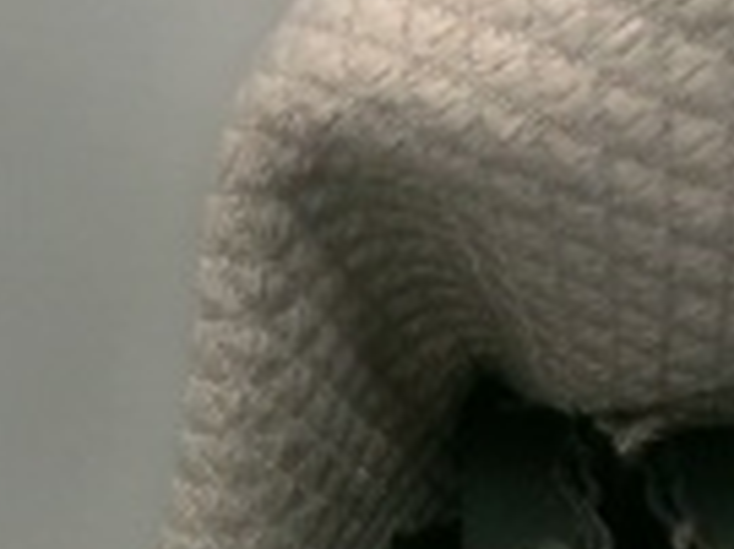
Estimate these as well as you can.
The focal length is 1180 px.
Input: If I'm looking through this camera, how far away is the cream quilted cloth at (x=655, y=220)?
Output: Roughly 7.4 cm from the viewpoint.
Input: If I'm looking through this camera, how far away is the spot at pixel (x=671, y=426)?
Output: Roughly 8.9 cm from the viewpoint.
Input: If I'm looking through this camera, how far away is the spot at pixel (x=323, y=89)?
Output: Roughly 7.6 cm from the viewpoint.
